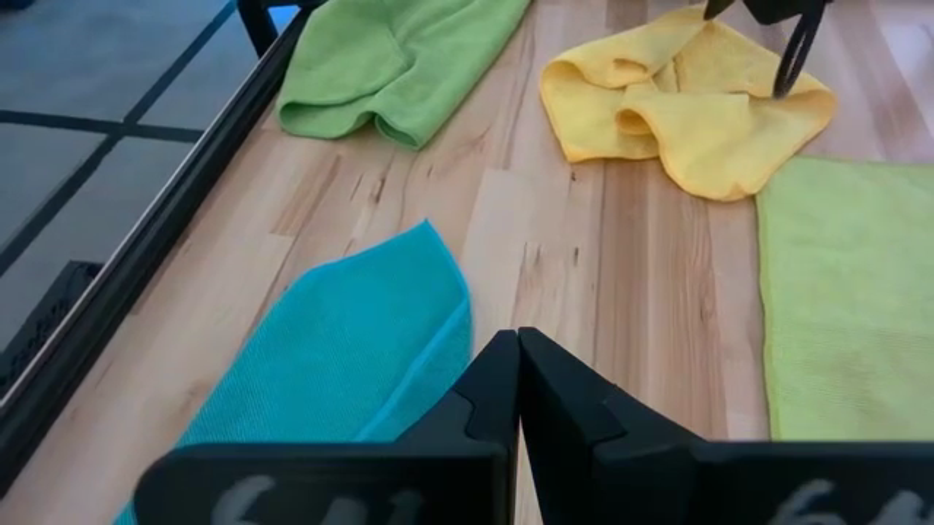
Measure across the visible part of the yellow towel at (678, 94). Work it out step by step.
Actual span ≈ 22.8 cm
Opposite edges: (552, 61), (817, 132)
Span in the image = √((817 - 552)² + (132 - 61)²) = 274 px
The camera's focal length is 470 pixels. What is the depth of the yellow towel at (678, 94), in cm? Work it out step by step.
Distance = focal length × actual span / span in the image = 470 × 22.8 / 274 = 39.1 cm
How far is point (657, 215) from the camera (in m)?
0.35
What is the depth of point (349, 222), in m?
0.37
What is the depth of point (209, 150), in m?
0.40
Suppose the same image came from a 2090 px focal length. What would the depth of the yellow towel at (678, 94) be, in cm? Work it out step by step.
Distance = focal length × actual span / span in the image = 2090 × 22.8 / 274 = 173.9 cm
